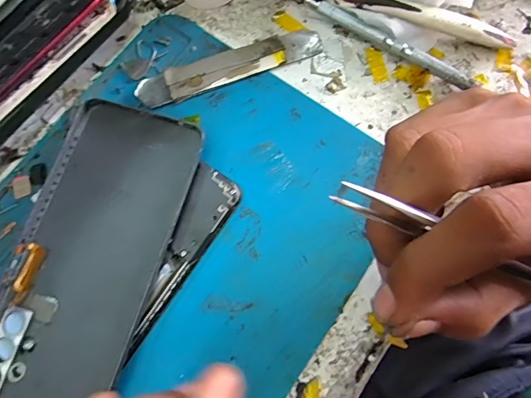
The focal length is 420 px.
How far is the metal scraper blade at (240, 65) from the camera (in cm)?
26.3
